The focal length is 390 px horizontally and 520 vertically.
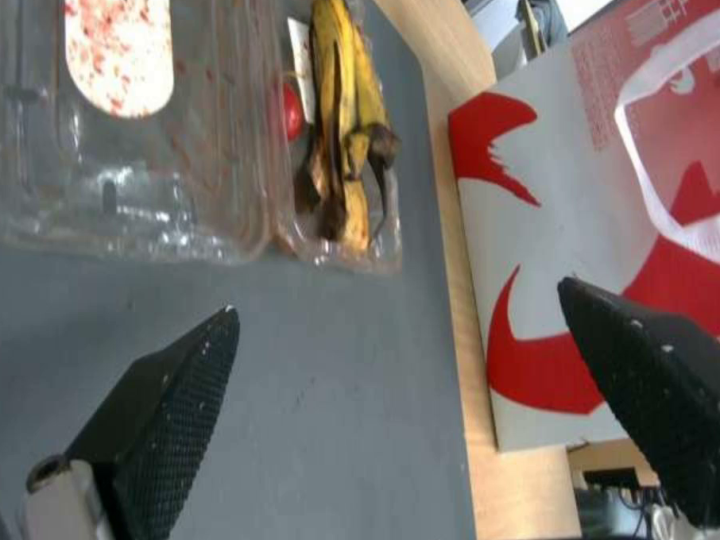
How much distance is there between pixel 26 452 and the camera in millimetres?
113

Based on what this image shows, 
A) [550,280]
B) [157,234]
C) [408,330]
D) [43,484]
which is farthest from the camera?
[550,280]

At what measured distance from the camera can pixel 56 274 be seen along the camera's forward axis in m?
0.128

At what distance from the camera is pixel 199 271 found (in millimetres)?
170

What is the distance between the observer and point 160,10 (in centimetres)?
15.7

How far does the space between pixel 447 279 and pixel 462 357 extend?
0.056m

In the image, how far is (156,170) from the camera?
163mm

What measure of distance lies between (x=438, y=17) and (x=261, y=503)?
0.527 m

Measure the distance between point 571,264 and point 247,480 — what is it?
301mm

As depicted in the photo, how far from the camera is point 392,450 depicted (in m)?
0.244

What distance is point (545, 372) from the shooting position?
1.129 feet

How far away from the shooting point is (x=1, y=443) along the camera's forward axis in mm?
109

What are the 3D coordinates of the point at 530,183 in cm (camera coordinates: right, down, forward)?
(16.6, -6.3, 37.2)

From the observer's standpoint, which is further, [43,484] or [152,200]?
[152,200]

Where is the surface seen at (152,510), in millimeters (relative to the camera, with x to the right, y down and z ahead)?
(-40, 34, 73)

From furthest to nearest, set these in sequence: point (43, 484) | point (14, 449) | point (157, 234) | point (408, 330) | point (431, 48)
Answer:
point (431, 48) > point (408, 330) > point (157, 234) > point (14, 449) > point (43, 484)

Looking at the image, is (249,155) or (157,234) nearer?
(157,234)

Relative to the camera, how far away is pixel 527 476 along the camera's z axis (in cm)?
41.2

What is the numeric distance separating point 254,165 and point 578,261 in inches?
11.12

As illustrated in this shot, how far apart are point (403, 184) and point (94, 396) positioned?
0.260 metres

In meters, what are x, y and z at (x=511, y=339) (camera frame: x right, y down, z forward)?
(0.146, 0.050, 0.368)

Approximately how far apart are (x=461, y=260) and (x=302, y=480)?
26.8 cm

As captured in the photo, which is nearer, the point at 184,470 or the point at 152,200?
the point at 184,470
